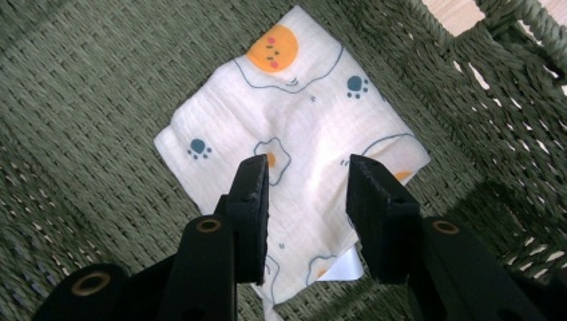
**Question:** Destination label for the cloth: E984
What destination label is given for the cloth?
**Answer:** The destination label for the cloth is E984.

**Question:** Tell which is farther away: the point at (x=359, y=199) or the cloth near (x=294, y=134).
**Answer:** The cloth near (x=294, y=134) sits farther back.

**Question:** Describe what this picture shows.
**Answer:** A white cloth printed with egg shapes and blue paw prints lies on a dark green woven surface, with two black gripper fingers reaching in from the bottom.

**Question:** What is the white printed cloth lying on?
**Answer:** A dark green woven surface

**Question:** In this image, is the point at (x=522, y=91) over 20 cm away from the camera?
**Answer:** no

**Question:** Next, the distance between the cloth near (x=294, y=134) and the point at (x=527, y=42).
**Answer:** That's roughly 11.9 cm.

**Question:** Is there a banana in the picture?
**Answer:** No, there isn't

